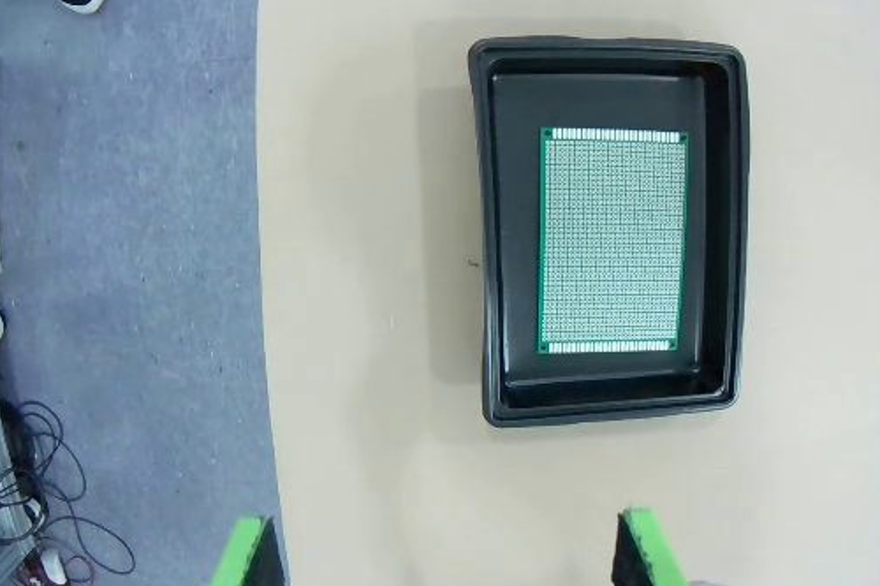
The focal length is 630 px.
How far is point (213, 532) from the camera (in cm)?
139.4
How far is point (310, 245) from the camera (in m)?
0.324
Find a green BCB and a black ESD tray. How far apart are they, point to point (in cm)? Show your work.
Green BCB: at (613, 241), depth ≈ 32.4 cm
Black ESD tray: at (493, 236), depth ≈ 29.1 cm
Difference in the image plane ≈ 6.6 cm
Depth difference = 32.4 - 29.1 = 3.3 cm
Distance = √(difference in the image plane² + depth difference²) = √(6.6² + 3.3²) = 7.4 cm
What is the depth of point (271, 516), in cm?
137.5
